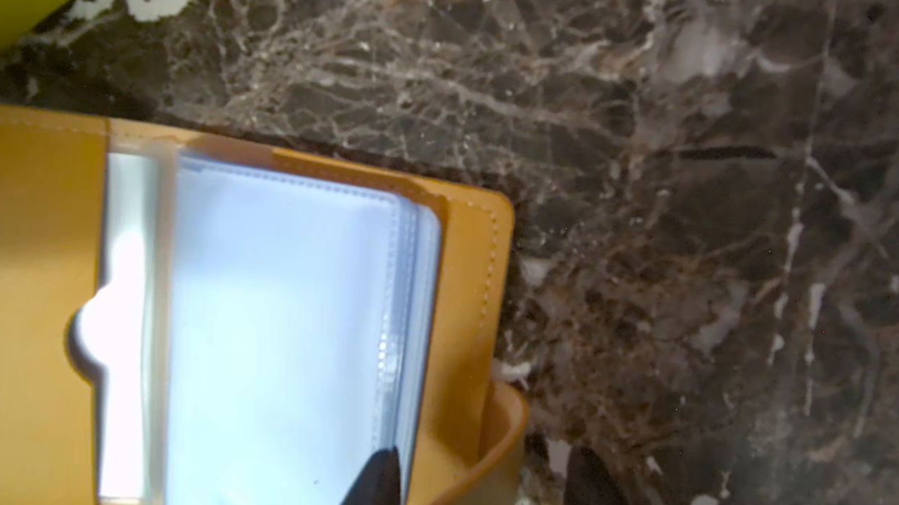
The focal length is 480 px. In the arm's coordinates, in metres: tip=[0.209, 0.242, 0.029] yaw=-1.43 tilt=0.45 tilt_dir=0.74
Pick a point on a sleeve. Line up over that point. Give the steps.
Sleeve: at (281, 335)
Where the gripper would land: (474, 475)
Offset right in the image ≈ -0.047 m
Offset up in the image ≈ 0.020 m
Image right, in the arm's axes = (cos(yaw), sin(yaw)) = (cos(-1.43), sin(-1.43)) = (0.140, -0.990)
Image up, in the arm's axes = (-sin(yaw), cos(yaw)) = (0.990, 0.140)
Move = offset right × image right + offset up × image up = -0.047 × (0.140, -0.990) + 0.020 × (0.990, 0.140) = (0.013, 0.049) m
Target = tip + move = (0.209, 0.242) + (0.013, 0.049) = (0.222, 0.291) m
Length of the move = √(0.013² + 0.049²) = 0.051 m
Lined up to begin with (within 0.02 m)? 0.051 ≥ 0.02, so no
